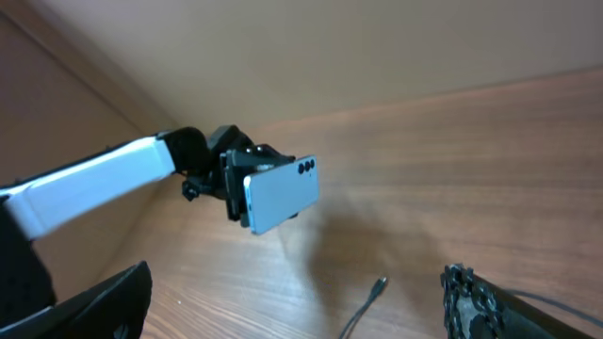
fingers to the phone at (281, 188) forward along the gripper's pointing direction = 10.4 inches.
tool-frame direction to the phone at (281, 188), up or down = Down.
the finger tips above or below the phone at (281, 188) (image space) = Below.
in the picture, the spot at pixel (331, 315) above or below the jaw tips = Below.
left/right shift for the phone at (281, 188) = 0.9 inches to the left.
